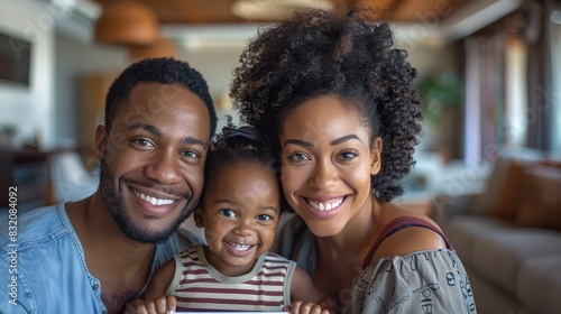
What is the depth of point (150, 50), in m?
4.020
